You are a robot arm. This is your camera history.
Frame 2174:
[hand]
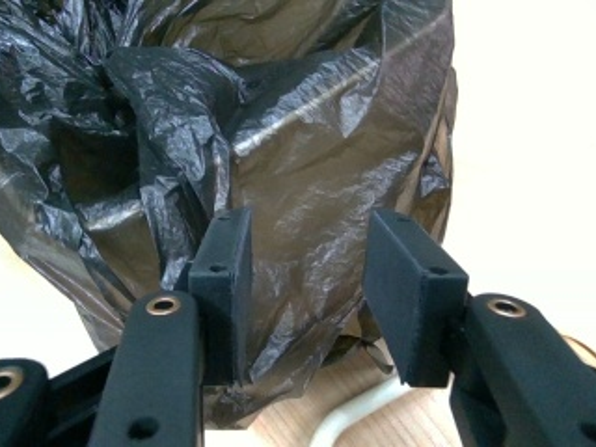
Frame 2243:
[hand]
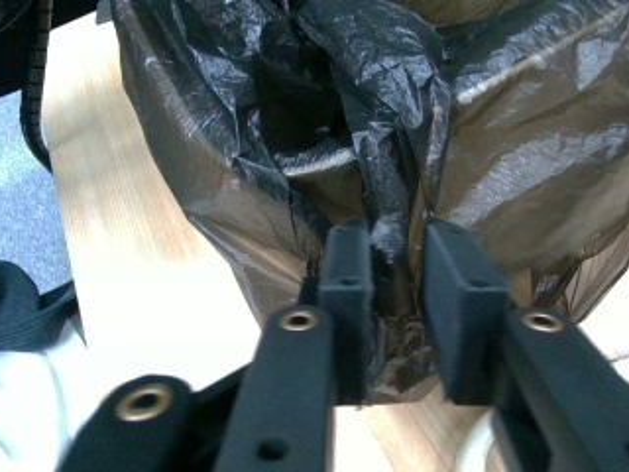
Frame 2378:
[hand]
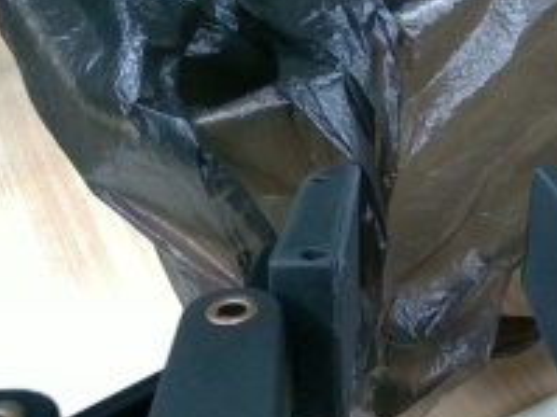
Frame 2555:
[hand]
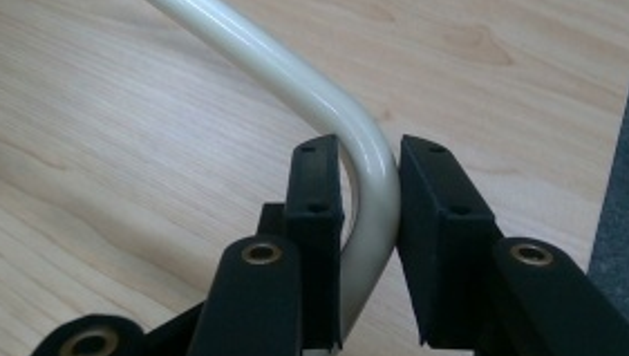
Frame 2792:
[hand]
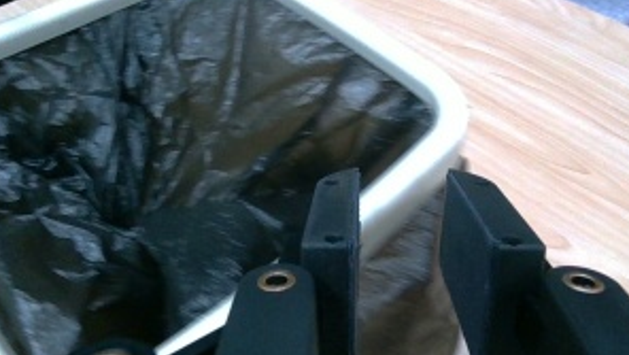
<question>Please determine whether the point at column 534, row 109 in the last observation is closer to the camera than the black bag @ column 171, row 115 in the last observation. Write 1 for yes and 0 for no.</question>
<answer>0</answer>
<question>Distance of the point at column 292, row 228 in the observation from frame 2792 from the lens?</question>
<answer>Estimated at 0.161 metres.</answer>
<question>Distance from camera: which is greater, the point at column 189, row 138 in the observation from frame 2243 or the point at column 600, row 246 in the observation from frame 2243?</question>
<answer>The point at column 600, row 246 in the observation from frame 2243 is the more distant one.</answer>
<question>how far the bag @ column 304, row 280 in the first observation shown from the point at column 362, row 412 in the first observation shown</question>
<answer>Somewhere around 0.098 metres.</answer>
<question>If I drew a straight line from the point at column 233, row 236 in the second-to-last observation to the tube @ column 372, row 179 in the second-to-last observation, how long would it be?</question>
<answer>Best guess: 0.125 metres.</answer>
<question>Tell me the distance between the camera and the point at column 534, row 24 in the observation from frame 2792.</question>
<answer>I'd estimate 0.412 metres.</answer>
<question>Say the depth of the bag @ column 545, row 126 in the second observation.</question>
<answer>Its depth is about 0.100 metres.</answer>
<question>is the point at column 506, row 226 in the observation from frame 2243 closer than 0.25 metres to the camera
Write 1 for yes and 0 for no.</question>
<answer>1</answer>
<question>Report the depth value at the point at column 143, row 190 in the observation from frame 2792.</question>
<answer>Maybe 0.177 metres.</answer>
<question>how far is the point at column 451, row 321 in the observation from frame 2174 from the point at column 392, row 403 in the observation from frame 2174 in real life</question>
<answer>The distance is about 0.145 metres.</answer>
